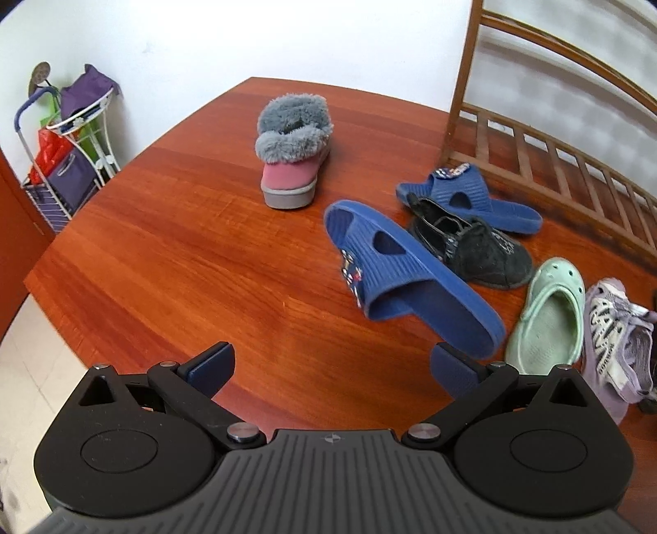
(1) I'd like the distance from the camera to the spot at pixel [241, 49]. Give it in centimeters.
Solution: Approximately 61.0 centimeters.
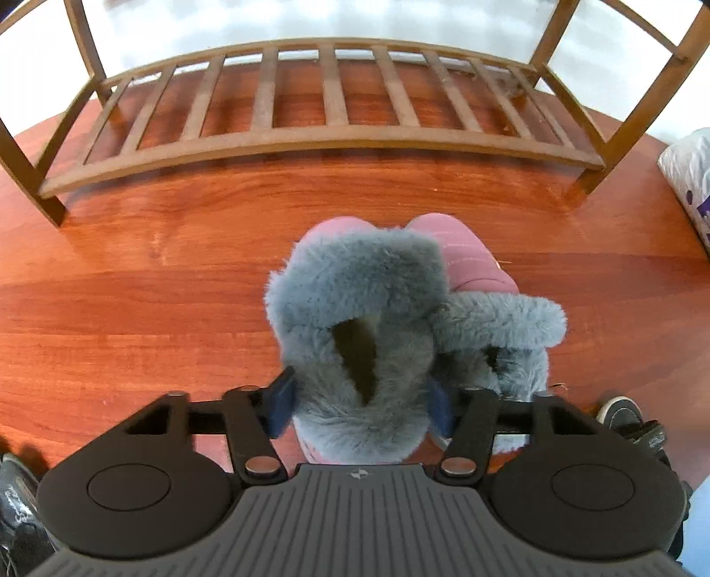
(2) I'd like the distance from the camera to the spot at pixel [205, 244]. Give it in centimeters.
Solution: Approximately 26.8 centimeters.
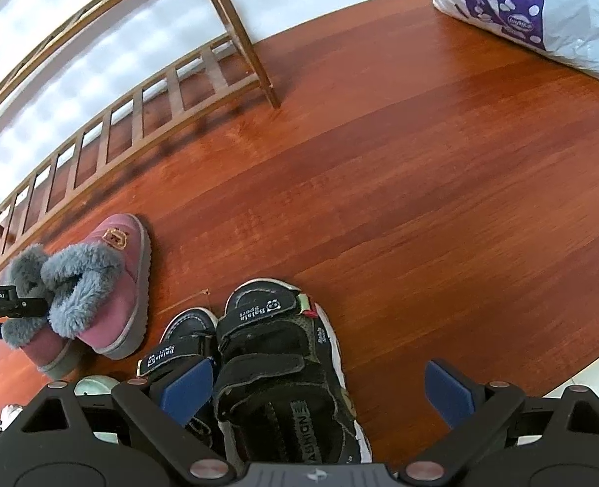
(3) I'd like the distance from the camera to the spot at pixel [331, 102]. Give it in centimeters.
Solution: Approximately 45.3 centimeters.
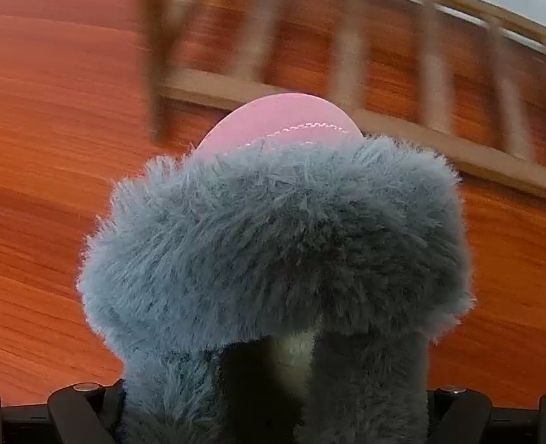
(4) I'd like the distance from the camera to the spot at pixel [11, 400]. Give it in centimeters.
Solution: Approximately 23.9 centimeters.
